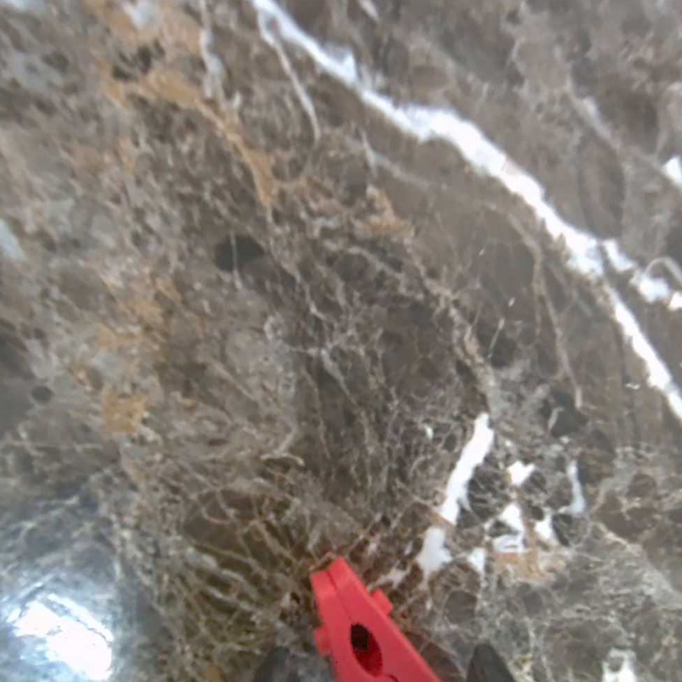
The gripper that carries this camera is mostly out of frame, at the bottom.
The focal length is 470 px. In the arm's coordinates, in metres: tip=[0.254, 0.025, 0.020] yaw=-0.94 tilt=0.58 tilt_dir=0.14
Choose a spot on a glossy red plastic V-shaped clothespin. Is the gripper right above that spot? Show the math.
Glossy red plastic V-shaped clothespin: pixel (367, 657)
Where the gripper would land: (373, 662)
Offset right in the image ~ 0.000 m
Offset up in the image ~ 0.000 m
Image right, in the arm's axes = (cos(yaw), sin(yaw)) = (cos(-0.94), sin(-0.94)) = (0.590, -0.808)
Image up, in the arm's axes = (-sin(yaw), cos(yaw)) = (0.808, 0.590)
Move = offset right * image right + offset up * image up = 0.000 * (0.590, -0.808) + 0.000 * (0.808, 0.590) = (0.000, 0.000) m
Target = tip + move = (0.254, 0.025) + (0.000, 0.000) = (0.254, 0.025) m
Length of the move = sqrt(0.000**2 + 0.000**2) = 0.000 m
Lined up (within 0.02 m)? 0.000 < 0.02, so yes
